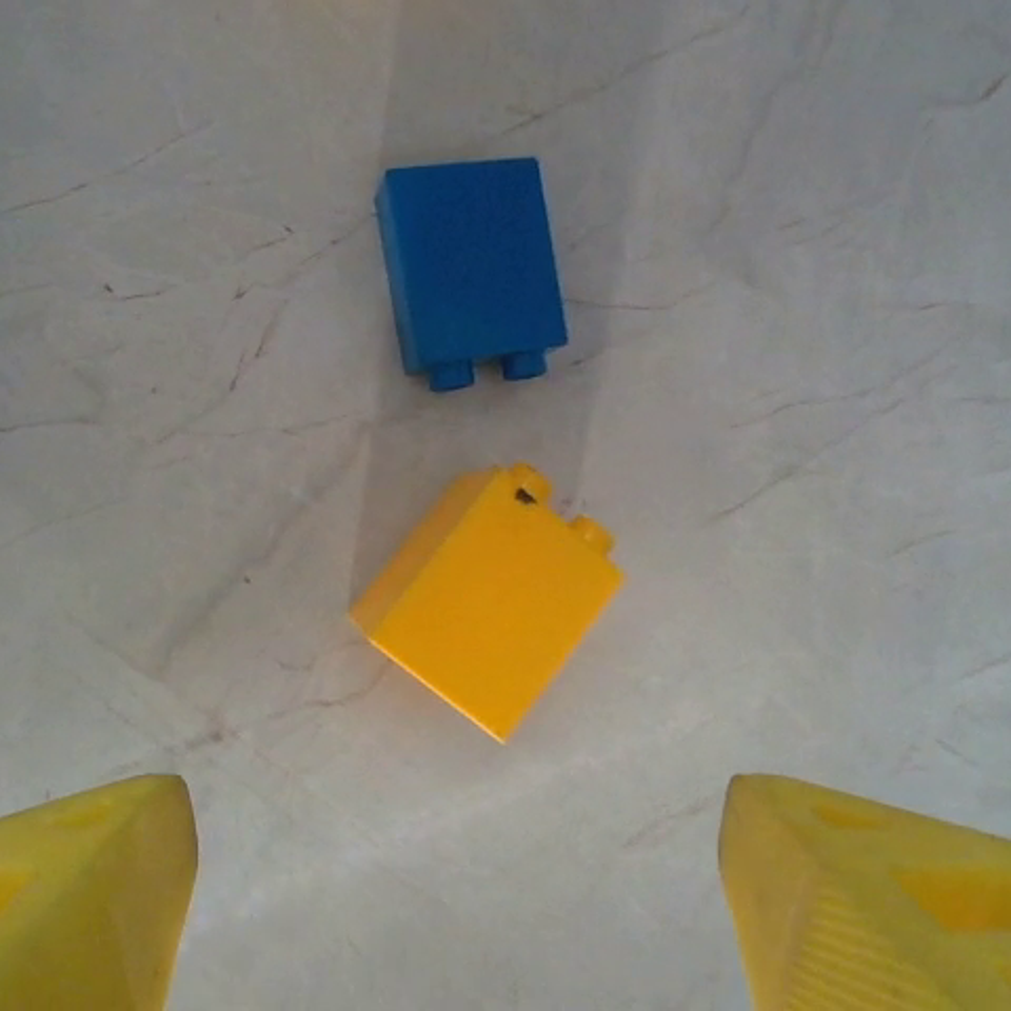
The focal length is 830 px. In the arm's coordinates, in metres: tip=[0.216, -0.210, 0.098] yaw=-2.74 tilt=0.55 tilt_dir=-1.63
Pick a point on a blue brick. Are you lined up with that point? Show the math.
Blue brick: at (468, 264)
Going straight down, the gripper lands at: (350, 691)
Error right in the image ≈ 0.020 m
Error up in the image ≈ 0.085 m
Image right, in the arm's axes = (cos(yaw), sin(yaw)) = (cos(-2.74), sin(-2.74)) = (-0.920, -0.391)
Image up, in the arm's axes = (-sin(yaw), cos(yaw)) = (0.391, -0.920)
Move = error right * image right + error up * image up = 0.020 * (-0.920, -0.391) + 0.085 * (0.391, -0.920) = (0.015, -0.086) m
Goal = tip + move = (0.216, -0.210) + (0.015, -0.086) = (0.231, -0.296) m
Length of the move = sqrt(0.015^2 + (-0.086)^2) = 0.087 m
Lined up (within 0.02 m)? 0.087 >= 0.02, so no
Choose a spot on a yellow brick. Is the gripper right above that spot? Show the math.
Yellow brick: at (489, 601)
Going straight down, the gripper lands at: (350, 691)
Error right in the image ≈ 0.020 m
Error up in the image ≈ 0.021 m
Image right, in the arm's axes = (cos(yaw), sin(yaw)) = (cos(-2.74), sin(-2.74)) = (-0.920, -0.391)
Image up, in the arm's axes = (-sin(yaw), cos(yaw)) = (0.391, -0.920)
Move = error right * image right + error up * image up = 0.020 * (-0.920, -0.391) + 0.021 * (0.391, -0.920) = (-0.010, -0.027) m
Goal = tip + move = (0.216, -0.210) + (-0.010, -0.027) = (0.206, -0.237) m
Length of the move = sqrt((-0.010)^2 + (-0.027)^2) = 0.029 m
Lined up (within 0.02 m)? 0.029 >= 0.02, so no
